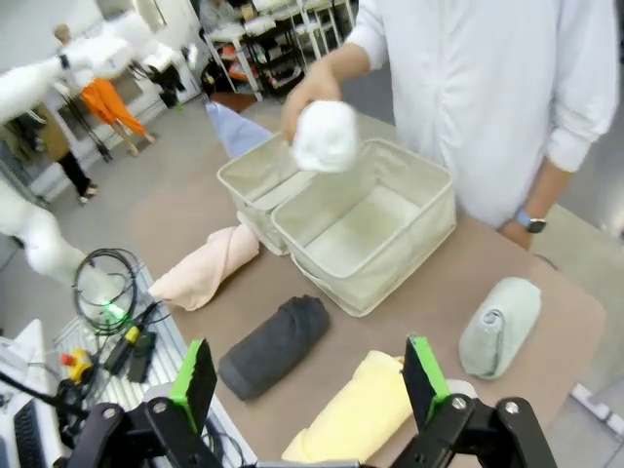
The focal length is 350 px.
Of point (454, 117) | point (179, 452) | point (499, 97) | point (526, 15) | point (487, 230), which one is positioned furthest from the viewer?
point (487, 230)

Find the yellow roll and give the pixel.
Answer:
(356, 414)

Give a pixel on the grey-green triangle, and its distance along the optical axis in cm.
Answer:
[499,327], 34.1 cm

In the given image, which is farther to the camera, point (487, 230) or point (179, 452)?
point (487, 230)

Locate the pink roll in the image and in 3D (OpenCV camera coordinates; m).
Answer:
[206,272], at (-0.212, 0.058, 0.684)

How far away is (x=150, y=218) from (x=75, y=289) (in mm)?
315

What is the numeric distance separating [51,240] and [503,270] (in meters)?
1.030

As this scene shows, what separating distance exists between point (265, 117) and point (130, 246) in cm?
184.0

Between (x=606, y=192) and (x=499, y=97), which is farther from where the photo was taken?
(x=606, y=192)

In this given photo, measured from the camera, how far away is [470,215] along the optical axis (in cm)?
67.7

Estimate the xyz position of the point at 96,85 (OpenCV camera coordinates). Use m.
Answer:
(-2.074, -1.514, 2.711)

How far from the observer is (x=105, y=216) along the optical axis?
2.855 metres

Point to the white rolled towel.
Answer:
(327, 135)

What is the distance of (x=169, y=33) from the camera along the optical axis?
11.406ft

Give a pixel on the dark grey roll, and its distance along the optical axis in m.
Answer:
[275, 343], 0.551 m

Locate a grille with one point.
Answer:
(141,389)

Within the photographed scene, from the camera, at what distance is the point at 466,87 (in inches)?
19.74

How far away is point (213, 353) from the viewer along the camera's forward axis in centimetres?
64.7

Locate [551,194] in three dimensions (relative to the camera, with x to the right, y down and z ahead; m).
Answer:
(0.436, -0.089, 0.540)

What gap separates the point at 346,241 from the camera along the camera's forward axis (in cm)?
72.0

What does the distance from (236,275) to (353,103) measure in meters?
2.365

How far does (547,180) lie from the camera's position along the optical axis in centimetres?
52.9

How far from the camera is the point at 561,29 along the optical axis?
356mm
